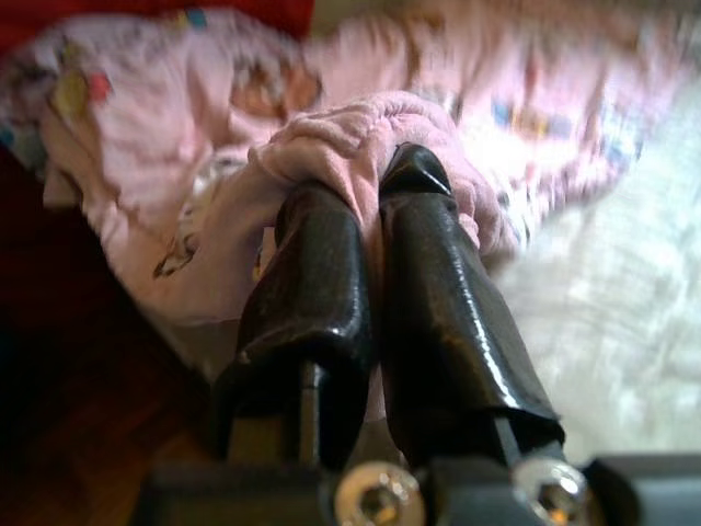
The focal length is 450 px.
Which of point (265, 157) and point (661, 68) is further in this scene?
point (661, 68)

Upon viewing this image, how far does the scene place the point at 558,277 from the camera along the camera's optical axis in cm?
54.7

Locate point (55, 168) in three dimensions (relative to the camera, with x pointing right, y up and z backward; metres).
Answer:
(-0.388, 0.121, -0.580)

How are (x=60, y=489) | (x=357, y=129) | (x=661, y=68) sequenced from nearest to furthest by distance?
1. (x=357, y=129)
2. (x=60, y=489)
3. (x=661, y=68)

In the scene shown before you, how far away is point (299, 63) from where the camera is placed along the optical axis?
0.81m

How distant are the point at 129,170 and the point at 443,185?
1.875 feet

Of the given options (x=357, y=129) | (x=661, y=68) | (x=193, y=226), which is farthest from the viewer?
(x=661, y=68)

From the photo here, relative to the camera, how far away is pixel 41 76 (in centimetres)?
63.1

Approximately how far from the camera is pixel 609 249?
1.955 feet

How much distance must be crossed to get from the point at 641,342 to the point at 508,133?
38.2cm

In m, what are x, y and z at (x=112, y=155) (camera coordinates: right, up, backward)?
(-0.300, 0.133, -0.557)

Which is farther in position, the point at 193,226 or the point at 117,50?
the point at 117,50

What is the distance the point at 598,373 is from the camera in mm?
459

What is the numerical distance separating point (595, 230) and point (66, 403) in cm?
97.1

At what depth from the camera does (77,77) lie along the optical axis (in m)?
0.59

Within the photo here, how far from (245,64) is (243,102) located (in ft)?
0.46

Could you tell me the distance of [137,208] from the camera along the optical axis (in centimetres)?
54.5

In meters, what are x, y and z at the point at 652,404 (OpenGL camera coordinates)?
(0.311, -0.149, -0.440)

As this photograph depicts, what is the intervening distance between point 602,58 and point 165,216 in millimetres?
1024

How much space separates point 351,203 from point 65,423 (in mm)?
969

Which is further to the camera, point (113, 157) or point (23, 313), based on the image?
point (23, 313)

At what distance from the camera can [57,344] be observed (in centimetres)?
89.4

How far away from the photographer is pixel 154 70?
598mm
